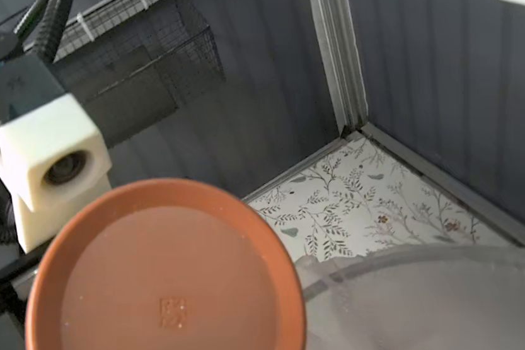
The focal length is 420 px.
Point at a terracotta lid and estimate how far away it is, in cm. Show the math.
Pixel: (164, 331)
Opposite edges: (27, 313), (303, 345)
Span in the image = sqrt((303 - 27)^2 + (345 - 313)^2) = 278 px
Actual span: about 7.6 cm
Distance = focal length * actual span / span in the image = 420 * 7.6 / 278 = 11.5 cm
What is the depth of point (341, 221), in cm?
67.7
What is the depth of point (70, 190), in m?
0.167
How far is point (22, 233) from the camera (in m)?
0.190
